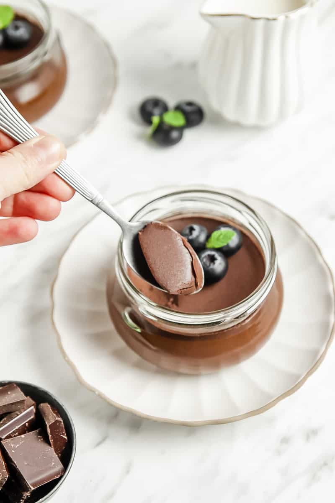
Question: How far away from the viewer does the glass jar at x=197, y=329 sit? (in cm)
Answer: I'd estimate 43.1cm.

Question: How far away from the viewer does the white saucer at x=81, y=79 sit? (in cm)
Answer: I'd estimate 58.9cm.

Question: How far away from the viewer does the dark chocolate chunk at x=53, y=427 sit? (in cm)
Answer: I'd estimate 42.8cm.

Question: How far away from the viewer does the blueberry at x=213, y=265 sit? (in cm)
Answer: I'd estimate 44.4cm.

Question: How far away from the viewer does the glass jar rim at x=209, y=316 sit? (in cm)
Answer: I'd estimate 42.4cm.

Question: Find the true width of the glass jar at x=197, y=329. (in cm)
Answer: About 9.1cm, judging by the image.

